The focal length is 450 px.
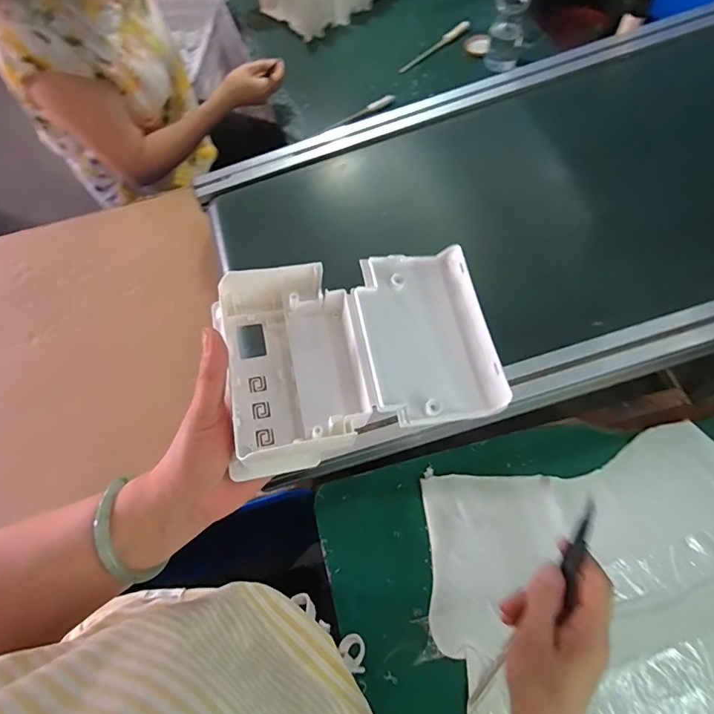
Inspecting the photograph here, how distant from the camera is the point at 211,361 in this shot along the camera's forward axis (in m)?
0.298

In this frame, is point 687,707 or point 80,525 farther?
point 687,707

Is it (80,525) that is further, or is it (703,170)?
(703,170)

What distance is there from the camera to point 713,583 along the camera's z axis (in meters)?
0.549

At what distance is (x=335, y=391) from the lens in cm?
33.7

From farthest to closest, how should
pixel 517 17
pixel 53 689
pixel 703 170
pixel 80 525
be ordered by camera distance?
pixel 517 17, pixel 703 170, pixel 80 525, pixel 53 689

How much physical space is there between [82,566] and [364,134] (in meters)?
0.639

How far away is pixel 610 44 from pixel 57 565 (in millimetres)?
941

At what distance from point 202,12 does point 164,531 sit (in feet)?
5.702

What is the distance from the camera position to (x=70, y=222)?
806mm

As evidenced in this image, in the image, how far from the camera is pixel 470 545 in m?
0.580

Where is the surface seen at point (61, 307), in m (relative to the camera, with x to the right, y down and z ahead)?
(-0.481, -0.080, 0.734)

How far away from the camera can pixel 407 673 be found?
536mm

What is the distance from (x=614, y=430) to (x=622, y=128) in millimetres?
427

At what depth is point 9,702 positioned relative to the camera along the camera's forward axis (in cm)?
20.5

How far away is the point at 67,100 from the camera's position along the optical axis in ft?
2.477

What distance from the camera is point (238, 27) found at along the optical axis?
40.98 inches

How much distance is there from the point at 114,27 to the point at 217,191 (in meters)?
0.357

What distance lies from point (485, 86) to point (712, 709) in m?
0.843

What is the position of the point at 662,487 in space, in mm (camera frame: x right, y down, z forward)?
(399, 170, 600)

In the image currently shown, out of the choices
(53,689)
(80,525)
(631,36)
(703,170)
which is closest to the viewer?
(53,689)

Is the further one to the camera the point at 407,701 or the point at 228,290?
the point at 407,701

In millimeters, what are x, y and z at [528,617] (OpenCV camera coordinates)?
(131, 199, 350)
